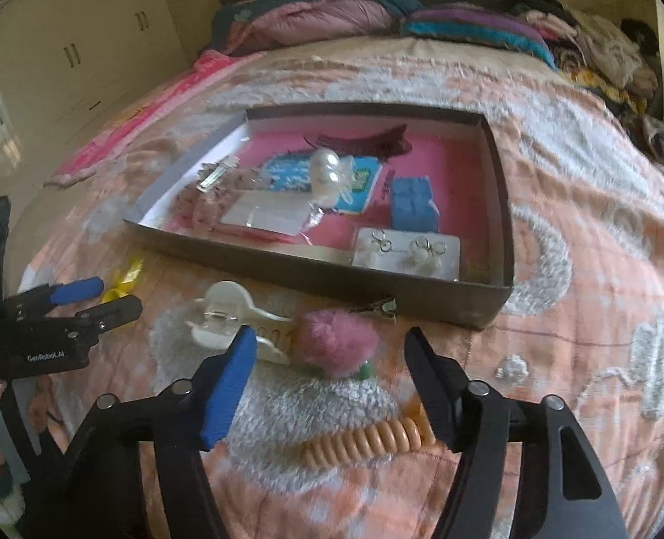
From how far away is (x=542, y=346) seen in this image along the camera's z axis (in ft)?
0.413

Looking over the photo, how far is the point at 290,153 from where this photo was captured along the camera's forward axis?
0.285 m

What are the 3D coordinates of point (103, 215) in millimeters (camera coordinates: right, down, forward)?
(-329, -74, 300)

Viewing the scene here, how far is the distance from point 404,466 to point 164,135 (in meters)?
0.626

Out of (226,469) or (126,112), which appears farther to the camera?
(126,112)

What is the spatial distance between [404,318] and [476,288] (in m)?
0.051

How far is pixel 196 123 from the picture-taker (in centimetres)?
43.6

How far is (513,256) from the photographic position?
120mm

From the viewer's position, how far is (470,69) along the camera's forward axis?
0.446 meters

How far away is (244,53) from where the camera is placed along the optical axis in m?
1.002

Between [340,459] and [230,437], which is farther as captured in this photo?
[230,437]

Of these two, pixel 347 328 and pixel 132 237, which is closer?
pixel 347 328

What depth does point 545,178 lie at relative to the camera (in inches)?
7.91

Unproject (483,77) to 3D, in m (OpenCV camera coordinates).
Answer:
(0.315, -0.393, 0.416)

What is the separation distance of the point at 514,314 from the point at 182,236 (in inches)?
8.55

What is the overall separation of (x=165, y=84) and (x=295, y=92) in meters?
1.237

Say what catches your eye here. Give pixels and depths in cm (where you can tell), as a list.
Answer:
- dark box (287,272): 15.9 cm
- pink pompom clip (337,341): 13.1 cm
- orange spiral hair tie (370,442)

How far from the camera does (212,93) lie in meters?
0.575
